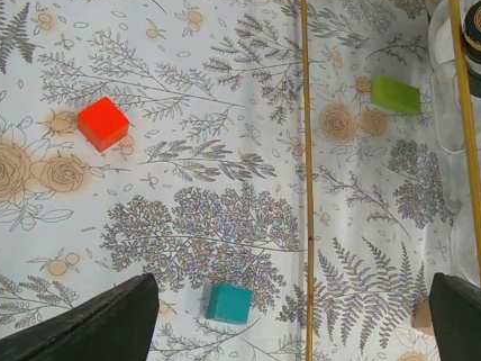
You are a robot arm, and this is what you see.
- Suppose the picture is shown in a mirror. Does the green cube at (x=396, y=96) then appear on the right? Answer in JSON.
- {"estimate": "no"}
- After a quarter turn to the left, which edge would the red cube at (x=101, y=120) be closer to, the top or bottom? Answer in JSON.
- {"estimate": "bottom"}
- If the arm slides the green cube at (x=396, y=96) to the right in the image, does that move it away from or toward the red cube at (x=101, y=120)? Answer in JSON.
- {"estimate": "away from"}
